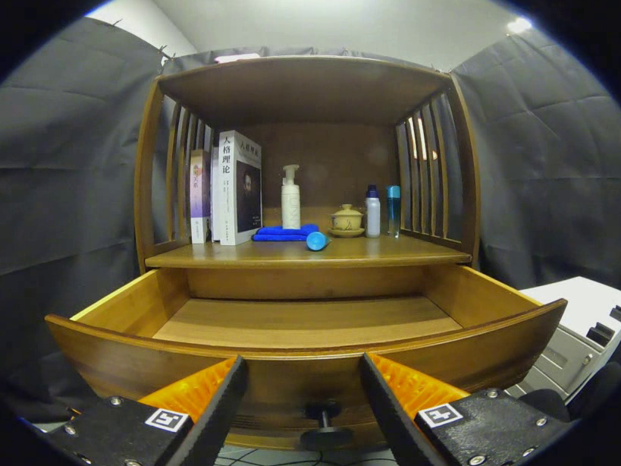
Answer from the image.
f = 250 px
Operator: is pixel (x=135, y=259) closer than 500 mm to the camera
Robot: no
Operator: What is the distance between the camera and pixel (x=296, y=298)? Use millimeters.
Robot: I'd estimate 438 mm.
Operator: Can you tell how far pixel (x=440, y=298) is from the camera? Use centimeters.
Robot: The camera is 39.2 cm from pixel (x=440, y=298).
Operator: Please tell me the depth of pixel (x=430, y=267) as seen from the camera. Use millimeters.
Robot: The depth is 436 mm.
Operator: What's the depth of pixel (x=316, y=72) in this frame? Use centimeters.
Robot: Roughly 36.0 cm.
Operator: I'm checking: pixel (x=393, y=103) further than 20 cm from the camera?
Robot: yes
